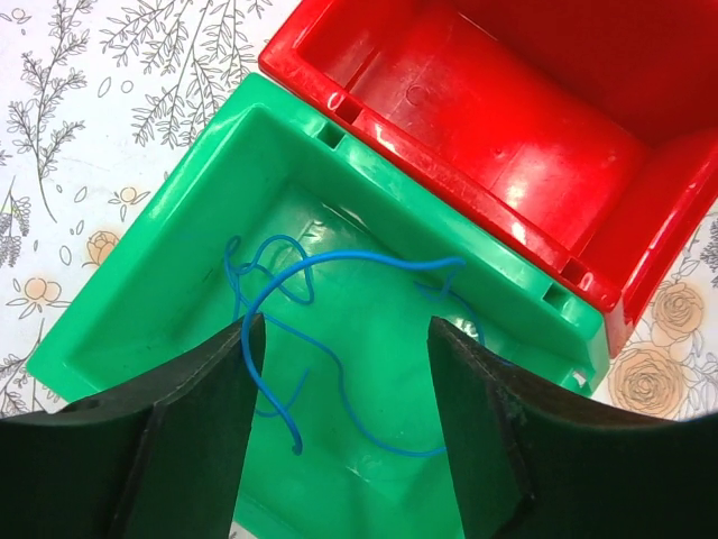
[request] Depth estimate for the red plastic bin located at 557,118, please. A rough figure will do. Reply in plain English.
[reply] Maybe 223 mm.
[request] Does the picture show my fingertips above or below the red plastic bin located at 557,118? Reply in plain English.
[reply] The fingertips appear below the red plastic bin located at 557,118 in the picture.
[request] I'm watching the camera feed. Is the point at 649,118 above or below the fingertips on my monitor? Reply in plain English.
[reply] The point at 649,118 appears above the fingertips in the photo.
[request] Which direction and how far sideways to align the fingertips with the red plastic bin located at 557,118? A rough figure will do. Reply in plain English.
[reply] Probably 106 mm right.
